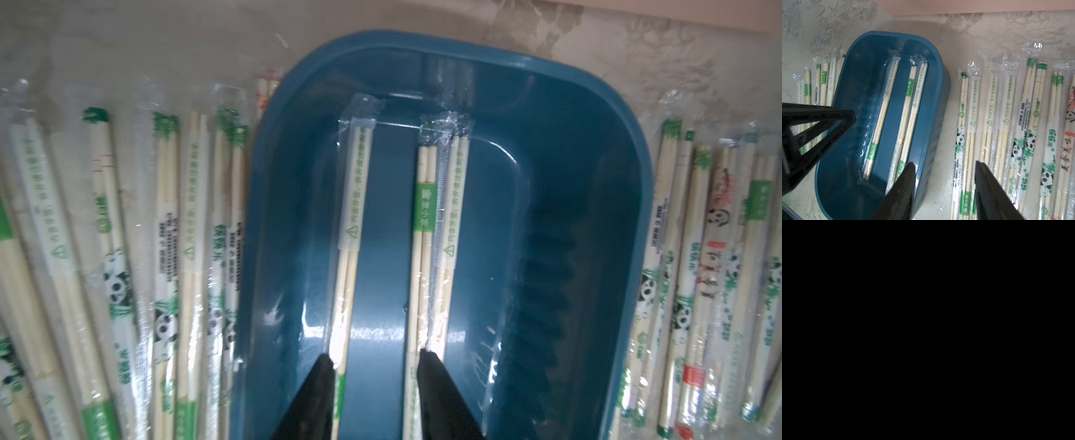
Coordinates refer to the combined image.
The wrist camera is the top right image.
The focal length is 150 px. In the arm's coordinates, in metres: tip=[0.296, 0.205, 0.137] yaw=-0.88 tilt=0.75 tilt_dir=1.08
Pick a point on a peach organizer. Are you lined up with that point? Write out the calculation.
Peach organizer: at (1012, 0)
Going straight down, the gripper lands at: (975, 149)
Error right in the picture ≈ 0.058 m
Error up in the picture ≈ 0.170 m
Picture right, in the arm's axes = (cos(yaw), sin(yaw)) = (cos(-0.88), sin(-0.88)) = (0.637, -0.771)
Picture up, in the arm's axes = (-sin(yaw), cos(yaw)) = (0.771, 0.637)
Move = error right × picture right + error up × picture up = 0.058 × (0.637, -0.771) + 0.170 × (0.771, 0.637) = (0.168, 0.064) m
Goal = tip + move = (0.296, 0.205) + (0.168, 0.064) = (0.464, 0.269) m
Distance to move = √(0.168² + 0.064²) = 0.180 m
Lined up (within 0.02 m)? 0.180 ≥ 0.02, so no
